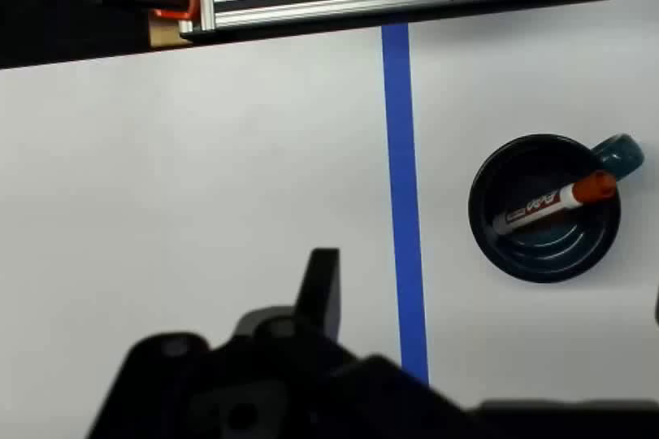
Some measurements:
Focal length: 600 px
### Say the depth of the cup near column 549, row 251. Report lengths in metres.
0.443

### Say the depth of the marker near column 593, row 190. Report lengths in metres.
0.387

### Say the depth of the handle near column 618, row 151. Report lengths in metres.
0.412

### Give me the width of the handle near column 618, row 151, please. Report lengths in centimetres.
2.9

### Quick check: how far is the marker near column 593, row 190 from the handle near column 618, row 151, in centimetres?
4.5

